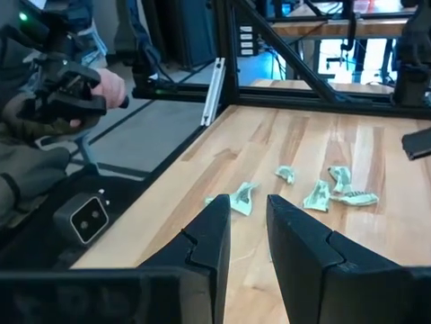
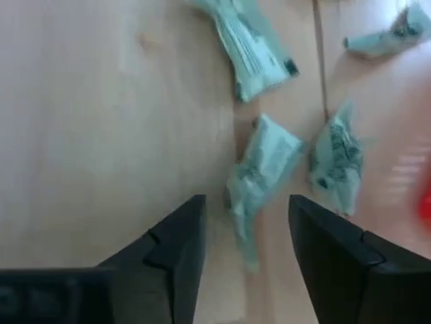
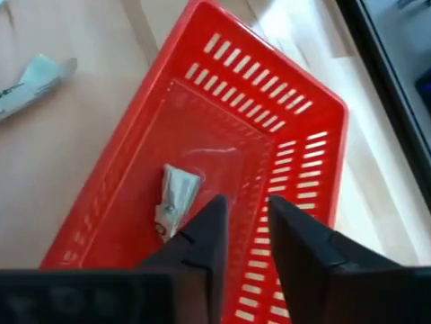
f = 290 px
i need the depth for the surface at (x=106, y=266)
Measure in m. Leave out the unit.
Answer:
0.145
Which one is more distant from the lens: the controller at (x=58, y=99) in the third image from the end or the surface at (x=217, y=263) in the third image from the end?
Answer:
controller at (x=58, y=99) in the third image from the end
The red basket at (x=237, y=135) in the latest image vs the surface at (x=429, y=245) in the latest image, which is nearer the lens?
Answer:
red basket at (x=237, y=135) in the latest image
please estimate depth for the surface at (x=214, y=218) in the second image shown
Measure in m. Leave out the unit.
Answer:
0.113
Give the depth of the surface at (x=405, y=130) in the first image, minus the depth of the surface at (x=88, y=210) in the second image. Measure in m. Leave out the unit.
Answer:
0.392
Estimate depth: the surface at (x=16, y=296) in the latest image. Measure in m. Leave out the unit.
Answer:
0.037
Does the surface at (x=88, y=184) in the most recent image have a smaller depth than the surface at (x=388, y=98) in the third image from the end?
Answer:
yes
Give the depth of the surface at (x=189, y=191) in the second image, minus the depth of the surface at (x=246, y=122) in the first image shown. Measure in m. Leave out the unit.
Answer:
-0.482
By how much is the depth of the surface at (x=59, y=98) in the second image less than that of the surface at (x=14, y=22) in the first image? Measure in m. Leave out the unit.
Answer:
0.229
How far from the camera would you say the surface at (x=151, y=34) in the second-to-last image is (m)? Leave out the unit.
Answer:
0.115
